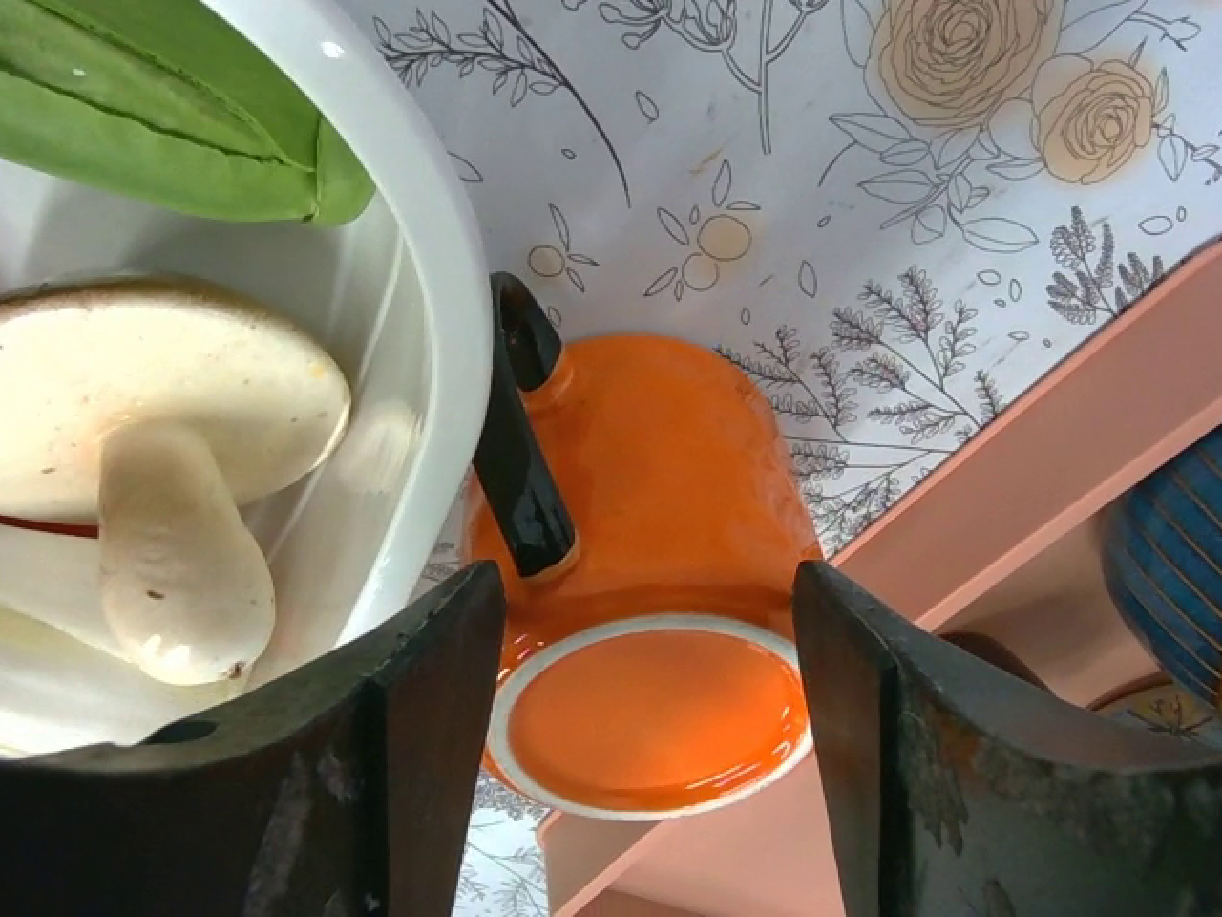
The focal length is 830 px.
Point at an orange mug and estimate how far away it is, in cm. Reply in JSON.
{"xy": [640, 524], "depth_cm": 15.4}
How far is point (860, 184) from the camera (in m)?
0.19
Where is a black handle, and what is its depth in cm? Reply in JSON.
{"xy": [510, 467], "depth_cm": 14.7}
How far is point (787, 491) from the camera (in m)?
0.18
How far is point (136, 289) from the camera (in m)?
0.14
